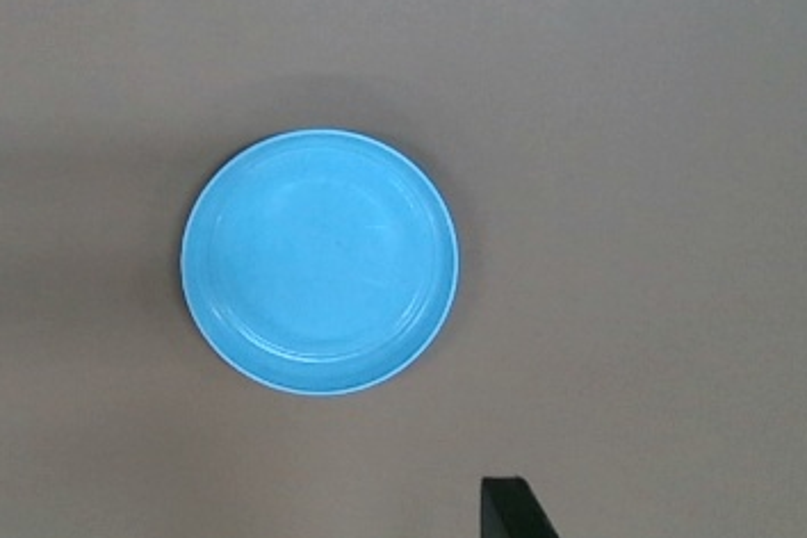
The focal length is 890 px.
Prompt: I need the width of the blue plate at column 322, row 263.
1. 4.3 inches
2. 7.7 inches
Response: 2

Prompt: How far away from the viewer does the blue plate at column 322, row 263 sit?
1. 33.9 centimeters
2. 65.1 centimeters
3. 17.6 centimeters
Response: 2

